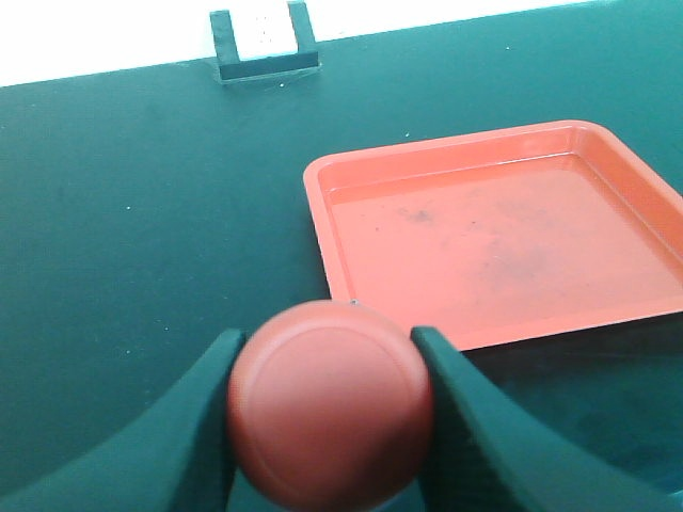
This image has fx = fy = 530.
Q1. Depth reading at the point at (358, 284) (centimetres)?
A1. around 46.0 centimetres

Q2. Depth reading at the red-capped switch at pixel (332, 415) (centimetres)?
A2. around 9.5 centimetres

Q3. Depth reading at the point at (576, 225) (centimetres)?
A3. around 50.0 centimetres

